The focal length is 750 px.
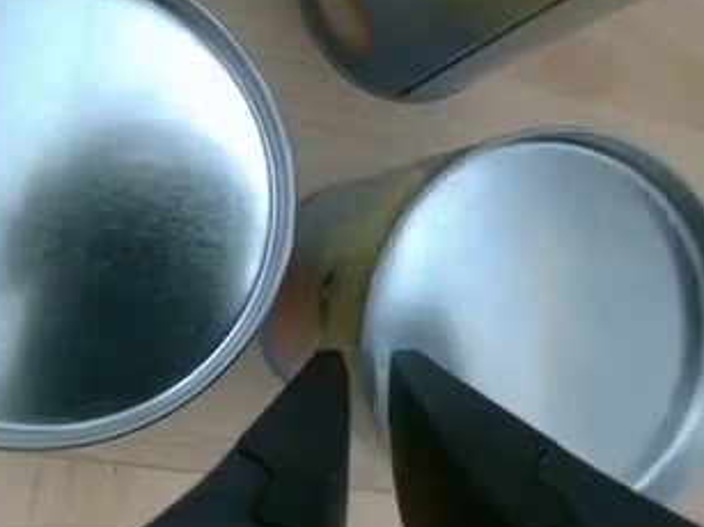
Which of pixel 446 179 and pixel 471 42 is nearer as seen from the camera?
pixel 446 179

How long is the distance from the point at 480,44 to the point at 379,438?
9.3cm

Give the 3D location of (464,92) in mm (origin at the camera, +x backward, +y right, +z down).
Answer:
(-223, 33, -51)

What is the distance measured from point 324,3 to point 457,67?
4.0 cm

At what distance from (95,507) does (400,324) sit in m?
0.16

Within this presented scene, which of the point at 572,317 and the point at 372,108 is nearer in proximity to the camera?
the point at 572,317

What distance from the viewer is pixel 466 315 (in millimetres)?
120

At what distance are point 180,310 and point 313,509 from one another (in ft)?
0.15

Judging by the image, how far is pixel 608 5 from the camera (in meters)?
0.14

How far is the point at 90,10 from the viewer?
3.91 inches

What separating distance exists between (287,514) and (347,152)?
6.29 inches

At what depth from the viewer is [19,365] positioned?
9.5 cm

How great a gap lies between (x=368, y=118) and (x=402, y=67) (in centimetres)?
2.5

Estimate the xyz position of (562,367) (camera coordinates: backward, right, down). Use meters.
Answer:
(-0.125, 0.035, 0.017)

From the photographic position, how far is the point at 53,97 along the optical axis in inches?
3.82

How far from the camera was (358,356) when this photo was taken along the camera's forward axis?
0.12 meters

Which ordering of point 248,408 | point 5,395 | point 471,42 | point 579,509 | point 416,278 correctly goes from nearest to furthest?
1. point 579,509
2. point 5,395
3. point 416,278
4. point 471,42
5. point 248,408

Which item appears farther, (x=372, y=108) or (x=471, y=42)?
(x=372, y=108)

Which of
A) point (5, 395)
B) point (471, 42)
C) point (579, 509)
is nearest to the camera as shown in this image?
point (579, 509)

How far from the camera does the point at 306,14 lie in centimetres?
20.6

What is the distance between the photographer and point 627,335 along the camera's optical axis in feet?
0.42

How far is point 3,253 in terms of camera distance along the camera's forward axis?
9.4 centimetres

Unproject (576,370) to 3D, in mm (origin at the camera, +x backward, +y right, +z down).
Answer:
(-126, 37, 18)
